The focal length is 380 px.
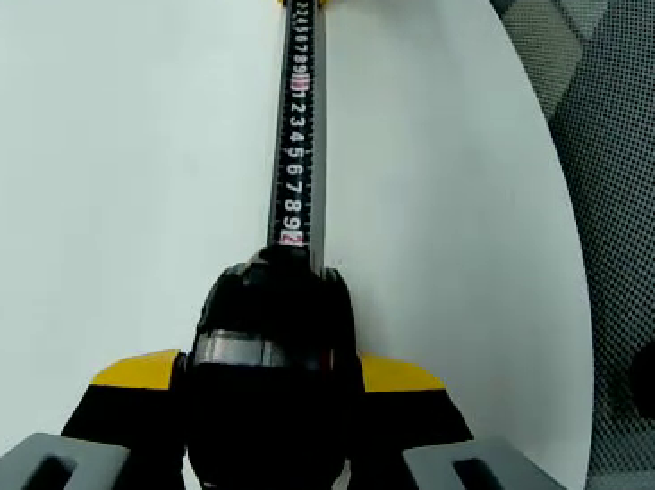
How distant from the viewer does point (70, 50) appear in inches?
8.89

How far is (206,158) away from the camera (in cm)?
19.7

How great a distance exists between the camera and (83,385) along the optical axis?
15.0cm

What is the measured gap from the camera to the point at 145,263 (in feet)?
0.57

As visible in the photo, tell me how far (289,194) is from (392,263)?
0.207ft

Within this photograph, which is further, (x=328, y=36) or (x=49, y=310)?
(x=328, y=36)

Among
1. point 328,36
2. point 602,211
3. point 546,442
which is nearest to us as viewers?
point 546,442

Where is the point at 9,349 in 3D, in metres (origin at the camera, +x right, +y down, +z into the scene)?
(-0.170, 0.068, 0.149)

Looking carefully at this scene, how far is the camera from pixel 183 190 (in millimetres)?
189

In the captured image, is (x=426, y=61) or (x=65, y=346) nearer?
(x=65, y=346)

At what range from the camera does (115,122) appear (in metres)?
0.20

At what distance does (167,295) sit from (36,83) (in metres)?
0.22

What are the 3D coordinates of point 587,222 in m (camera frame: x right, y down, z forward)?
(0.180, -0.007, 0.216)

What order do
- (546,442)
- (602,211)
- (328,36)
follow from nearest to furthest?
(546,442), (602,211), (328,36)

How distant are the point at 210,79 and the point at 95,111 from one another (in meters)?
0.08

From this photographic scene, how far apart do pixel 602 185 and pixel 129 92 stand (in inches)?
12.85

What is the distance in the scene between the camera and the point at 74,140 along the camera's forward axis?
0.20 metres

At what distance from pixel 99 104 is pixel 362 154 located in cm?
17.6

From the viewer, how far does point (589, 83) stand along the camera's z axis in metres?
0.21

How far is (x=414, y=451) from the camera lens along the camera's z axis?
0.231 feet

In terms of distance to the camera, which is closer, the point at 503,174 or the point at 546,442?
the point at 546,442

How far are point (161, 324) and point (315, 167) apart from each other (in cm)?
11.3

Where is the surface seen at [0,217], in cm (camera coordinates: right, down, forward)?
(-20.5, -0.8, 17.4)
